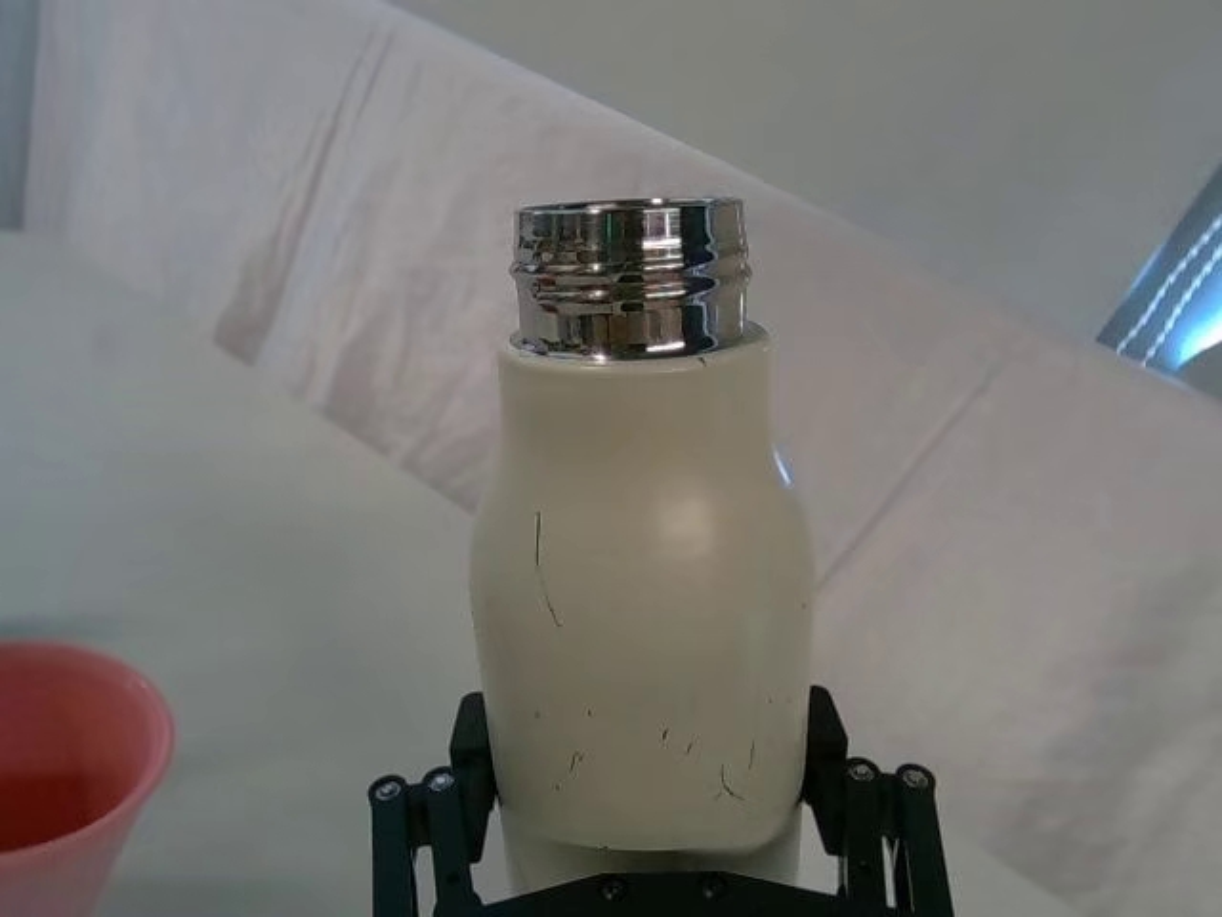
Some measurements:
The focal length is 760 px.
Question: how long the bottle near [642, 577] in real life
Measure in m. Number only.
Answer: 0.113

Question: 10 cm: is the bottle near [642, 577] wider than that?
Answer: no

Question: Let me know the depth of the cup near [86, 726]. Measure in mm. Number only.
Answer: 205

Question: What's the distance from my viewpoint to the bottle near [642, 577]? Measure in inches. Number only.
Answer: 4.7

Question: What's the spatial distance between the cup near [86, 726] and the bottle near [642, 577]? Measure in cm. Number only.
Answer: 18.1

